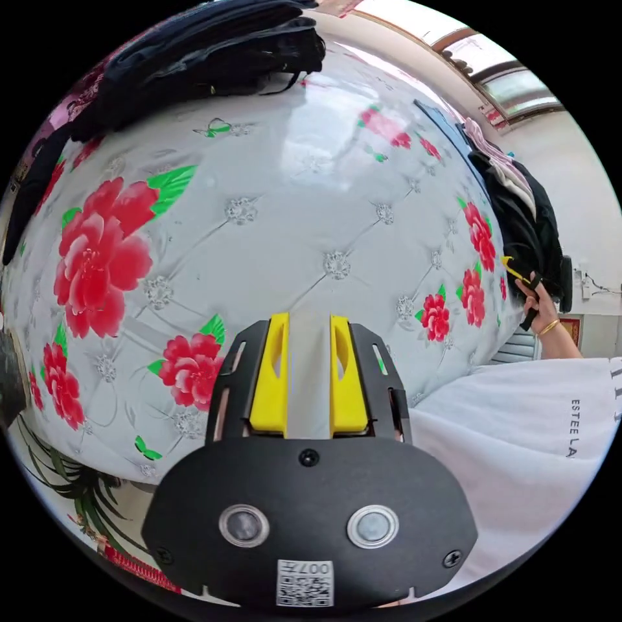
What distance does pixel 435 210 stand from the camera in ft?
0.93

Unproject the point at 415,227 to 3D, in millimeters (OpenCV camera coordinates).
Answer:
(175, -151, 260)

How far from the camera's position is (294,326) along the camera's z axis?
19.7 centimetres

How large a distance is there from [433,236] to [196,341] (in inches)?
15.80

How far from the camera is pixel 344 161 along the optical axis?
0.22 m

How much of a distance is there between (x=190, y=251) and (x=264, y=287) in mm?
91

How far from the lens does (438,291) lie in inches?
10.82

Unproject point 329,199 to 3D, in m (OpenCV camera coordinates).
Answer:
(0.022, -0.154, 0.211)

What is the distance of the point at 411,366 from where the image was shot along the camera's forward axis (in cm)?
25.0

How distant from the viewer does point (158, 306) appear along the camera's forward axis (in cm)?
15.1

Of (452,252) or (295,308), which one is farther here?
(452,252)

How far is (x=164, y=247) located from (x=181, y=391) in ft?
0.52

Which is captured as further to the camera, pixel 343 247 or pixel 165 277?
pixel 343 247

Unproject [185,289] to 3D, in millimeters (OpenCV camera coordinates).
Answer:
(-133, -28, 161)

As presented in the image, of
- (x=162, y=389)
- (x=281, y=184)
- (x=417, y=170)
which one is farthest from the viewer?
(x=417, y=170)

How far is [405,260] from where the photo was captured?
250 millimetres

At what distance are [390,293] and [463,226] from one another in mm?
331

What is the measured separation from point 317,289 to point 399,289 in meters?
0.13

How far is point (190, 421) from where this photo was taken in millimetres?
156

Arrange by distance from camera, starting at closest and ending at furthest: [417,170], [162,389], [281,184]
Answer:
1. [162,389]
2. [281,184]
3. [417,170]

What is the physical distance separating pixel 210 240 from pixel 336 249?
0.15m

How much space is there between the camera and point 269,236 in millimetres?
188
